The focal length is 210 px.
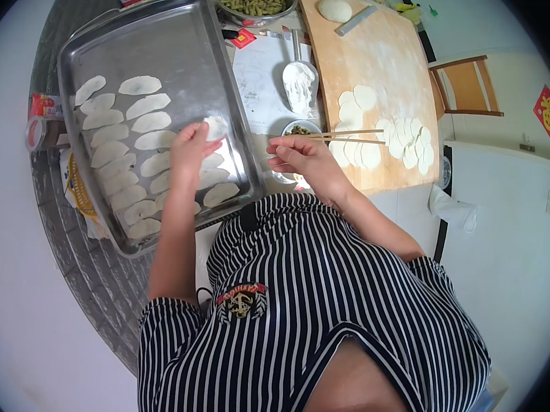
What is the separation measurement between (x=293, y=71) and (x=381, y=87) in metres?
0.290

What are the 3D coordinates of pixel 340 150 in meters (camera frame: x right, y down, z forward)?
(0.185, -0.155, 0.554)

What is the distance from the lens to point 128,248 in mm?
407

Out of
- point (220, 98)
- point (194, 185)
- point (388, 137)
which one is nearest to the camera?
point (194, 185)

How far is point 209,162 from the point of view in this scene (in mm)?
485

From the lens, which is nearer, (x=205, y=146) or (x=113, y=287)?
(x=205, y=146)

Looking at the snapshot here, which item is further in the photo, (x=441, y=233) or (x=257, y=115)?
(x=441, y=233)

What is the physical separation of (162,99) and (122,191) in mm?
236

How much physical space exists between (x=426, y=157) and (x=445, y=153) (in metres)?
1.713

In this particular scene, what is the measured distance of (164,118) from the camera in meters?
0.406

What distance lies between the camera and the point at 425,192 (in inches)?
68.61

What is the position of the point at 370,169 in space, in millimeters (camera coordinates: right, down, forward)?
(295, -113, 594)

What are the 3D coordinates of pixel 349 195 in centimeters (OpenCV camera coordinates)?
(11.1, -1.6, 30.1)

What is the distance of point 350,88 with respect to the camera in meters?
0.511

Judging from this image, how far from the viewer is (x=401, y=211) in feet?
5.618

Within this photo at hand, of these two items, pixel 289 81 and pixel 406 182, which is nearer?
pixel 289 81

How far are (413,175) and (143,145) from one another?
84.8cm

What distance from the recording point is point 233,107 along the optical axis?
448mm

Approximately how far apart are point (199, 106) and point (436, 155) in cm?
87.9

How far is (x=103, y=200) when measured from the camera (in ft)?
1.226

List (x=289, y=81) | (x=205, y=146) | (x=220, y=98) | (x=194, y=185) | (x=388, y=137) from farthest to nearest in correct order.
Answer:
(x=388, y=137)
(x=289, y=81)
(x=220, y=98)
(x=205, y=146)
(x=194, y=185)

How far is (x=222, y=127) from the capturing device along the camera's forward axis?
38.8 cm

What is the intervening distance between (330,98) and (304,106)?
3.06 inches
